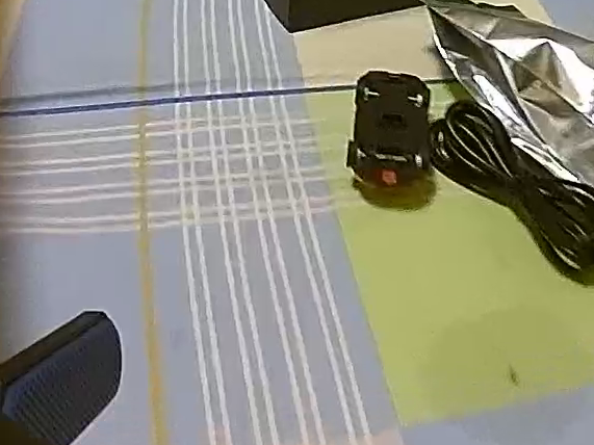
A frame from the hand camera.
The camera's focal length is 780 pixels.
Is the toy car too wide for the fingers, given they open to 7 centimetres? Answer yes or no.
no

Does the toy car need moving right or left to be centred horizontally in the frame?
left

